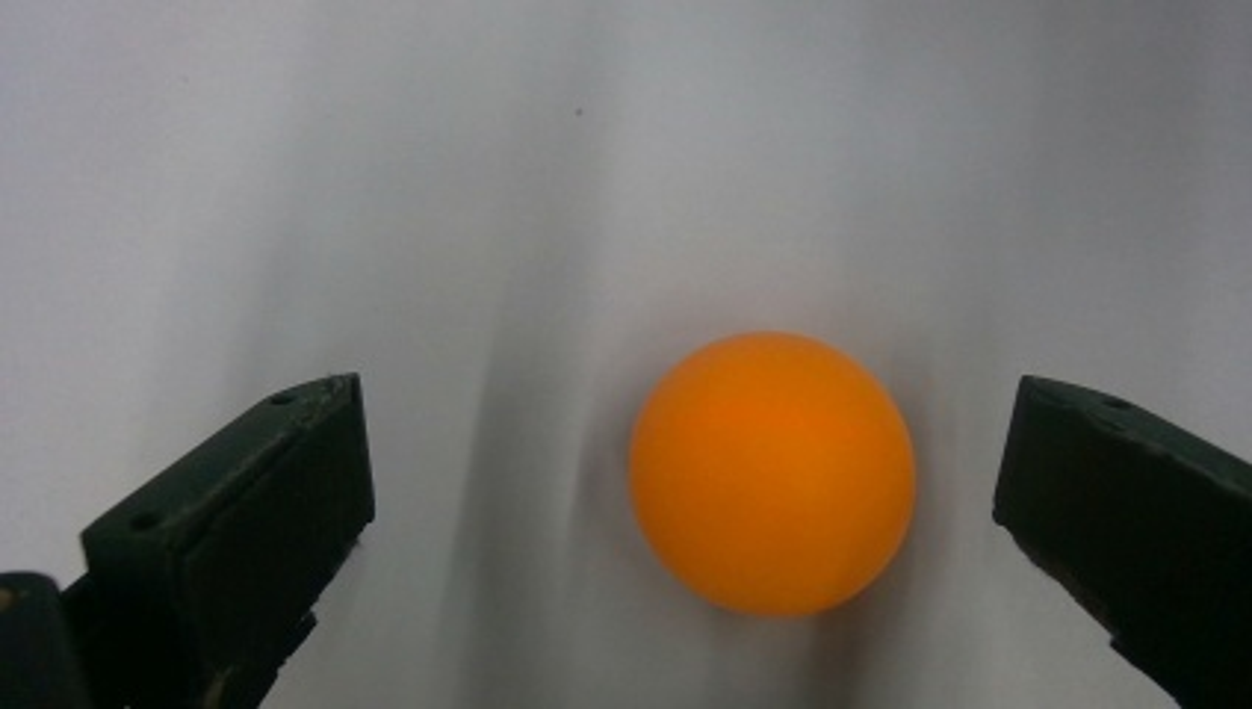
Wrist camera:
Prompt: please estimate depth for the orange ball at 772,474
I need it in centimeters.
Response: Estimated at 7.7 centimeters.

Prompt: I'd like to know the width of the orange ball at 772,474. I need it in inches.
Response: Around 1.5 inches across.

